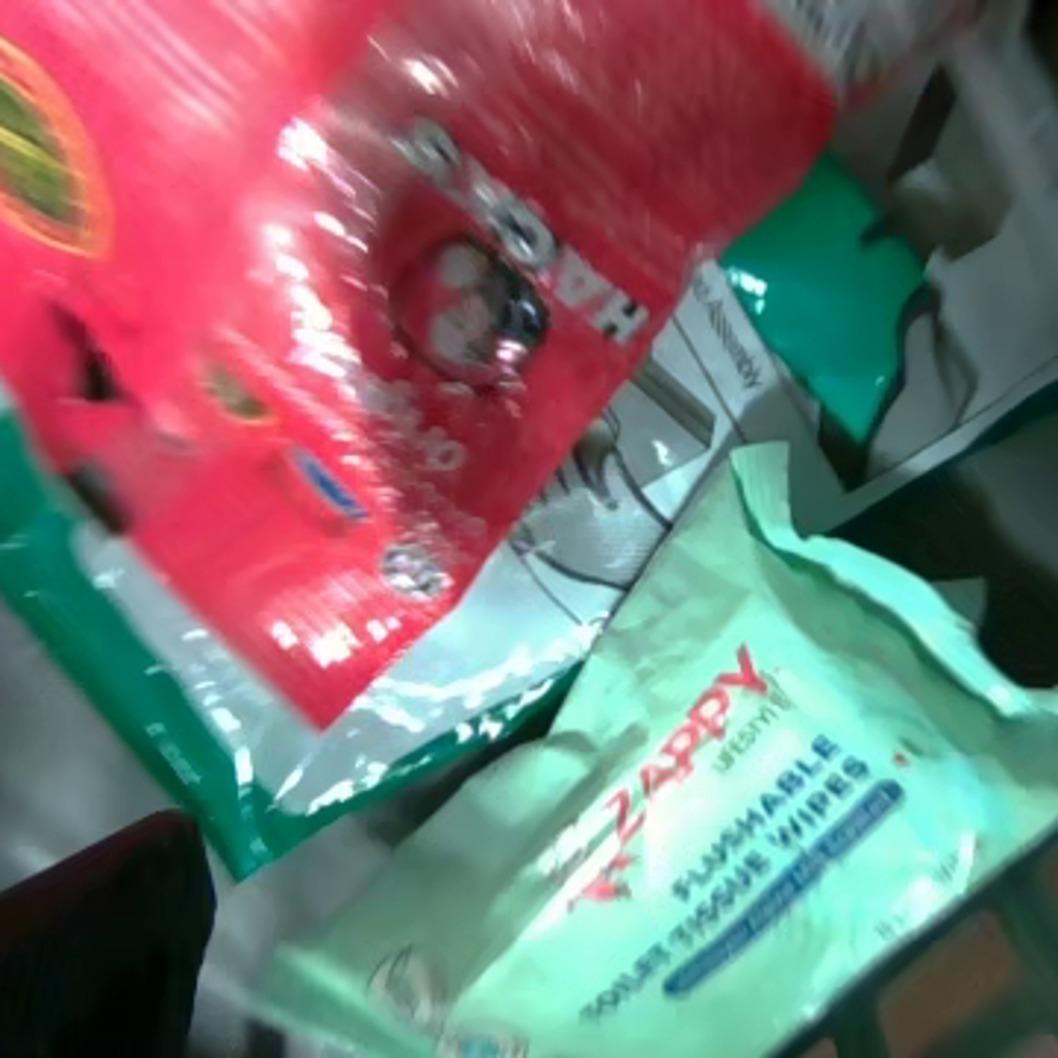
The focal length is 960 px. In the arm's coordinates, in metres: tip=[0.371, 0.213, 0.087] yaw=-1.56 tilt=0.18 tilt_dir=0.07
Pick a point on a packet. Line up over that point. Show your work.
Packet: at (797, 768)
Where the gripper would land: (653, 682)
Error right in the image ≈ 0.021 m
Error up in the image ≈ -0.010 m
Image right, in the arm's axes = (cos(yaw), sin(yaw)) = (cos(-1.56), sin(-1.56)) = (0.011, -1.000)
Image up, in the arm's axes = (-sin(yaw), cos(yaw)) = (1.000, 0.011)
Move = error right × image right + error up × image up = 0.021 × (0.011, -1.000) + (-0.010) × (1.000, 0.011) = (-0.010, -0.021) m
Goal = tip + move = (0.371, 0.213) + (-0.010, -0.021) = (0.361, 0.192) m
Length of the move = √((-0.010)² + (-0.021)²) = 0.023 m
Already lined up (within 0.02 m)? 0.023 ≥ 0.02, so no
